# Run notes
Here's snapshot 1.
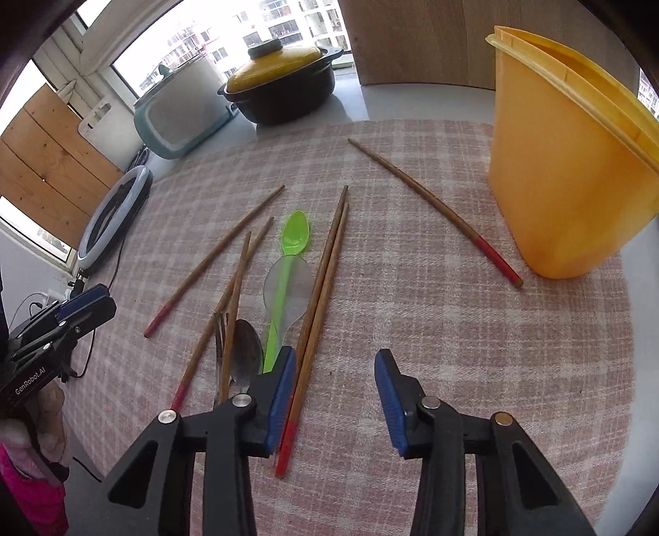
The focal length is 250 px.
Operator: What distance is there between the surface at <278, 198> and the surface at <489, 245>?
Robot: 19.6 centimetres.
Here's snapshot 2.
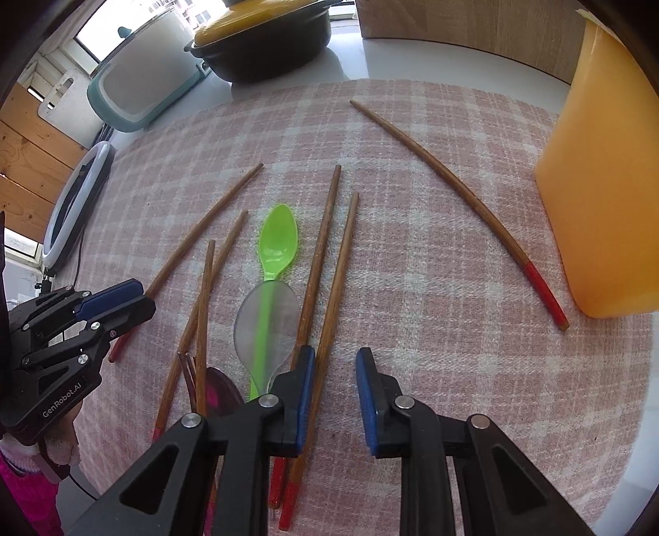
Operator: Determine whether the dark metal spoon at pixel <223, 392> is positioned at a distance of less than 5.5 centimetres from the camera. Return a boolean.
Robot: False
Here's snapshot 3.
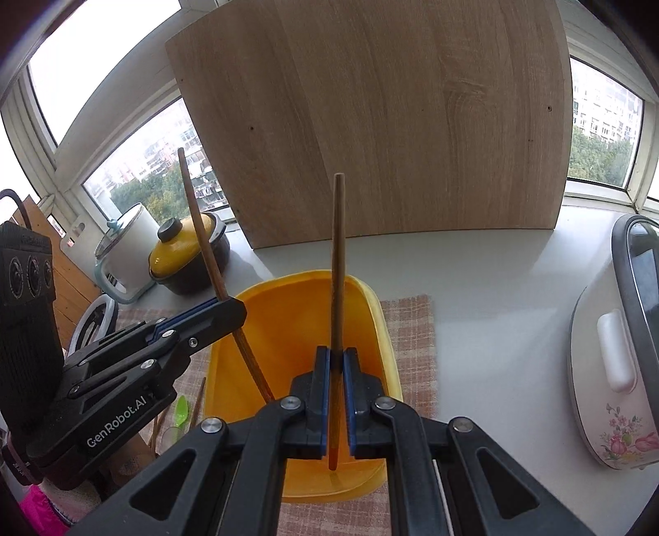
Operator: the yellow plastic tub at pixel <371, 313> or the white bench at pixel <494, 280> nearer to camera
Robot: The yellow plastic tub.
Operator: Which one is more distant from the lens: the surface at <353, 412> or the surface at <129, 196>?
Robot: The surface at <129, 196>.
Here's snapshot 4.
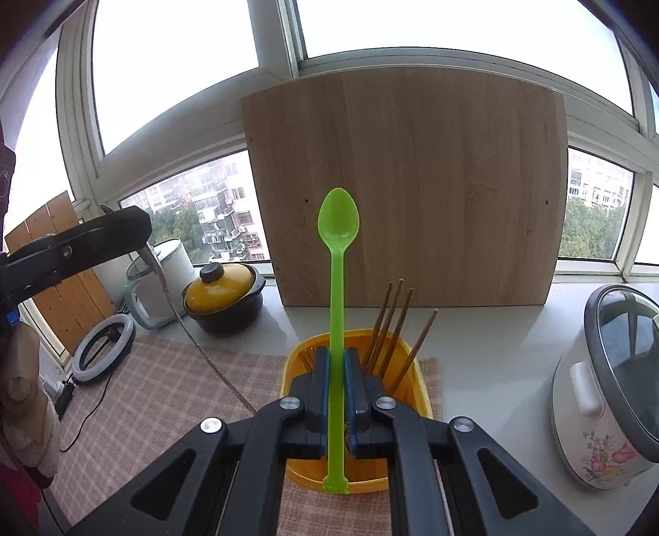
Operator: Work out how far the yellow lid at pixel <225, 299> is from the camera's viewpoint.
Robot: 42.5 centimetres.
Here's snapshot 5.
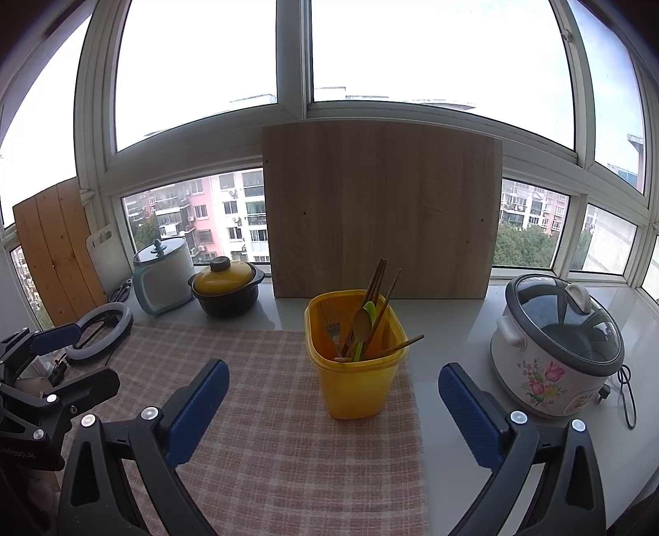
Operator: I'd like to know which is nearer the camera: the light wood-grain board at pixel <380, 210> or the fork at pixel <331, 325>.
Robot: The fork.
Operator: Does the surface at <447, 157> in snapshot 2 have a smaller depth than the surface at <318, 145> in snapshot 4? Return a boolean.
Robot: True
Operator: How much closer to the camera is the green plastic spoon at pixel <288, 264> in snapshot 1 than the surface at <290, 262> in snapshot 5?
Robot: 39.1 centimetres.
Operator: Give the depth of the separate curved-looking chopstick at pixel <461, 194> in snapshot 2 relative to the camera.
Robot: 13.1 centimetres.
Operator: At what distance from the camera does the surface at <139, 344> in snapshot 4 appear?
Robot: 47.4 centimetres.
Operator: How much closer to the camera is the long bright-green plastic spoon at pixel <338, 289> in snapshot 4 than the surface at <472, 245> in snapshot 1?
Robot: 3.8 centimetres.
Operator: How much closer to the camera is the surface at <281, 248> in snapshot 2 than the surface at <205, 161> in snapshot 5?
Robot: 37.8 centimetres.
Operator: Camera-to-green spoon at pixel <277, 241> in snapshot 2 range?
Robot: 14.5 centimetres.
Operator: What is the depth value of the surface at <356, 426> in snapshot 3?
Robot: 7.2 centimetres.
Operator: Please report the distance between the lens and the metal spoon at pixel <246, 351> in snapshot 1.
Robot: 17.5 centimetres.
